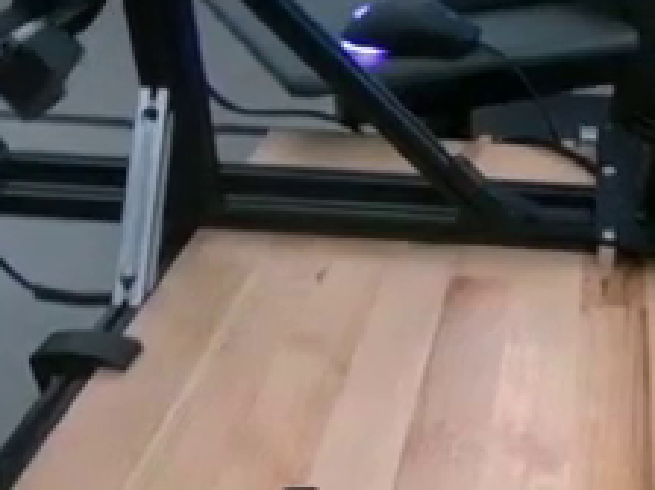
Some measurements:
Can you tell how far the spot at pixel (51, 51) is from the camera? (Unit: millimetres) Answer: About 557 mm.
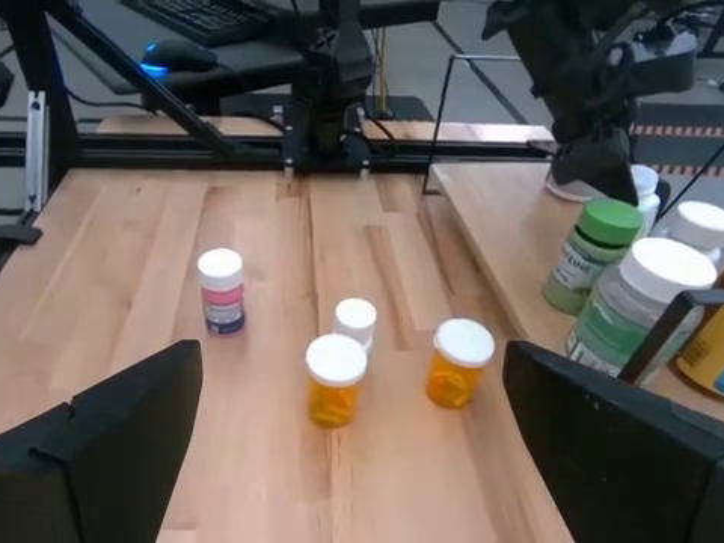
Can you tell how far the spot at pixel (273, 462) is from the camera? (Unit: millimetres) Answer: About 363 mm.
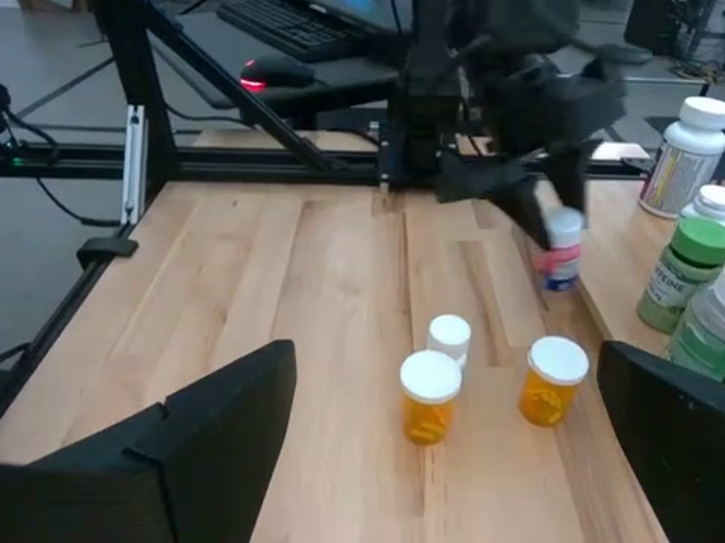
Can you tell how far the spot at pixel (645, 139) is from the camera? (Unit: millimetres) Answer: About 2850 mm.
